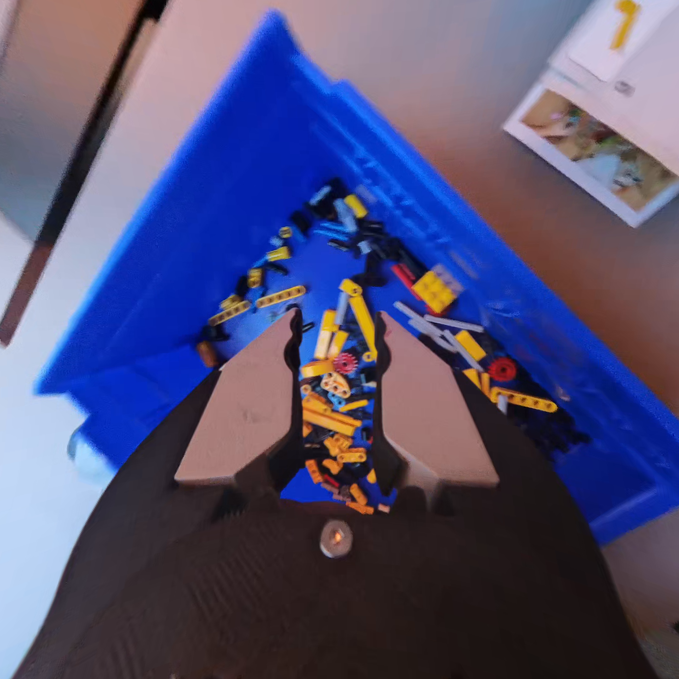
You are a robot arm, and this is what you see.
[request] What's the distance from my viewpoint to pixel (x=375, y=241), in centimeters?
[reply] Maybe 19.9 centimeters.
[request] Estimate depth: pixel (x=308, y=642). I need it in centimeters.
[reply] The depth is 3.9 centimeters.
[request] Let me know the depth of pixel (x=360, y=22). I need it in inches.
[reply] It's roughly 7.1 inches from the lens.
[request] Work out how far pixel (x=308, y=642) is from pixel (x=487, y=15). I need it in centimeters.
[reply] I'd say 27.9 centimeters.
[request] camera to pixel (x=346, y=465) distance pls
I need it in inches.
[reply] 9.5 inches, roughly.
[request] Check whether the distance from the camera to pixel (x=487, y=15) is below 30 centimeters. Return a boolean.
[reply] True
